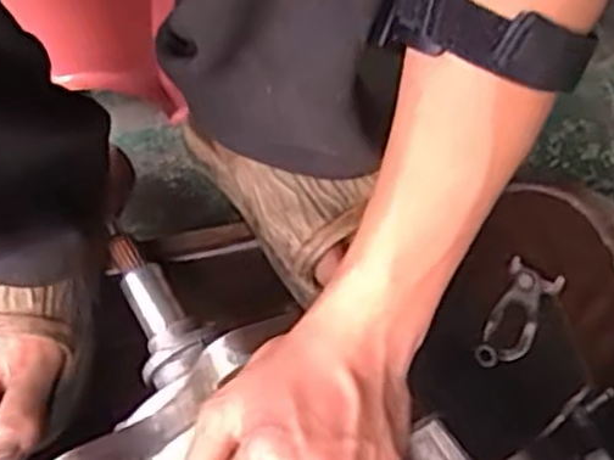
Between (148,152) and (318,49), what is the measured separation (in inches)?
14.28

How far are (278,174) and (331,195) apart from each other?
0.113 ft

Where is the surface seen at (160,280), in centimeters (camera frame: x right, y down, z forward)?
(-8.8, 3.0, 50.7)

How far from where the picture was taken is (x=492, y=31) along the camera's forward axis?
294 millimetres

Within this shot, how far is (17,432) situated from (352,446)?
0.679ft

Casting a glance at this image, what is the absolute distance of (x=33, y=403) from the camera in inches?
18.15

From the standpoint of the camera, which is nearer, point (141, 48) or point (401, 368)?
point (401, 368)

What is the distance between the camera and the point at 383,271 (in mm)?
352

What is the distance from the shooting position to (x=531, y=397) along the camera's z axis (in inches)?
23.30

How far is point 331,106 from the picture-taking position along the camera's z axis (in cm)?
38.2

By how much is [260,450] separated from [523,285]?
32.6 centimetres

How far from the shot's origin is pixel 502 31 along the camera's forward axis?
29.2 cm

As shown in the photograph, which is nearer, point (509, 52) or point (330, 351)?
point (509, 52)

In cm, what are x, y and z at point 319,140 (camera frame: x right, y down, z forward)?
(0.6, -4.5, 42.0)

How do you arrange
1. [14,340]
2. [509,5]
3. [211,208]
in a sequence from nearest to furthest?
[509,5], [14,340], [211,208]

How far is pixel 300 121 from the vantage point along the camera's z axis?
0.412m

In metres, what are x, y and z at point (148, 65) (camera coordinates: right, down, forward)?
(-0.124, -0.129, 0.662)

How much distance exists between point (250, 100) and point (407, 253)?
140mm

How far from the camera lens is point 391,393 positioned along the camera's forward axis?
0.373 meters

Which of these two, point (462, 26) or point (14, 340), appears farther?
point (14, 340)

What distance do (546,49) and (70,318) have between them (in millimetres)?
316

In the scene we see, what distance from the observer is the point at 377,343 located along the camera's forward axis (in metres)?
0.370

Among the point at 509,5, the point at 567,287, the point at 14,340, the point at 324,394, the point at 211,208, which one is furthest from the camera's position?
the point at 211,208
